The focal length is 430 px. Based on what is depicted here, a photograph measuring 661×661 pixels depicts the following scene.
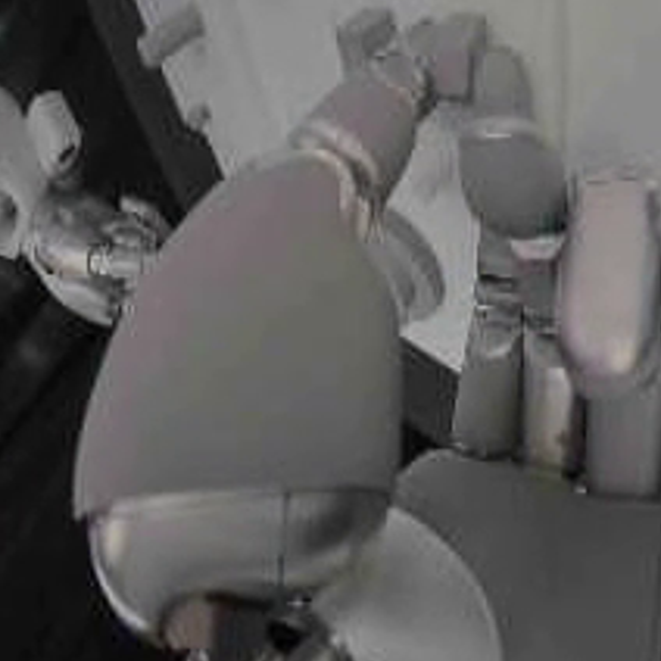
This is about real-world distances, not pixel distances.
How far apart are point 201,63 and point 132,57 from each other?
0.873 ft

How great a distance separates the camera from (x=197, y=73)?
0.264 metres

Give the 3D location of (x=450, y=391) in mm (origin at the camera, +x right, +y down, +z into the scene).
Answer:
(89, 38, 316)

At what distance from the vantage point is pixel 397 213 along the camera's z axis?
0.205 metres

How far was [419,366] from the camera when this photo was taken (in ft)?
1.087

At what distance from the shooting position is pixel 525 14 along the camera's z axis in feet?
0.298

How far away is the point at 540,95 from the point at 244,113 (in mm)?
194

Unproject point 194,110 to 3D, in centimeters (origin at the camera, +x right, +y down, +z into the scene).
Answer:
(-10.4, -12.2, 28.8)

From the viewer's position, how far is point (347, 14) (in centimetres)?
13.9

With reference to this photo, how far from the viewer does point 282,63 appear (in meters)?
0.199

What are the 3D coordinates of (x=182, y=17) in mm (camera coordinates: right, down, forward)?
(-92, -135, 211)

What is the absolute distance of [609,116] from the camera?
0.321 ft

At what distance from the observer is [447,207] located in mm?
176

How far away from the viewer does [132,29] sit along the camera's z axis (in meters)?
0.387
